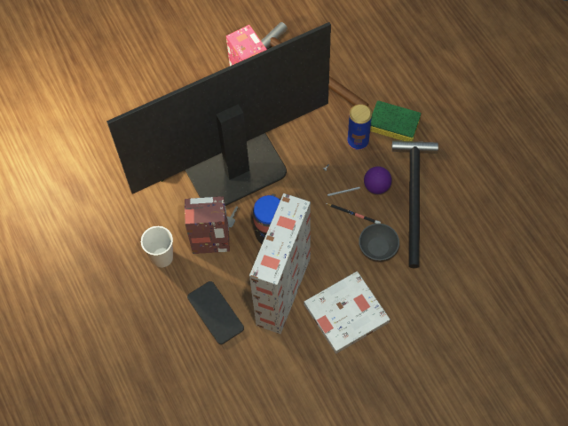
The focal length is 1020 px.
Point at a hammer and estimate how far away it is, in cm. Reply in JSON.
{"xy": [414, 192], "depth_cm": 242.1}
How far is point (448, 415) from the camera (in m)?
2.213
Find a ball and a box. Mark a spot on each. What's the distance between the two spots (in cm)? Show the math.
Ball: at (377, 180), depth ≈ 239.4 cm
Box: at (207, 224), depth ≈ 225.2 cm
Offset in the image plane ≈ 40.3 cm
Depth offset = 239.4 − 225.2 = 14.2 cm
Straight-line distance = √(offset in the image plane² + depth offset²) = √(40.3² + 14.2²) = 42.7 cm
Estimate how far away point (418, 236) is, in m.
2.375
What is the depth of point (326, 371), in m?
2.261
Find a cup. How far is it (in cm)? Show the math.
Location: (158, 245)
Opposite edges: (157, 226), (157, 265)
Apparent span = 265 − 226 = 39 px
Physical span ≈ 9.1 cm
Distance = focal length × physical span / apparent span = 1020 × 9.1 / 39 = 238.0 cm
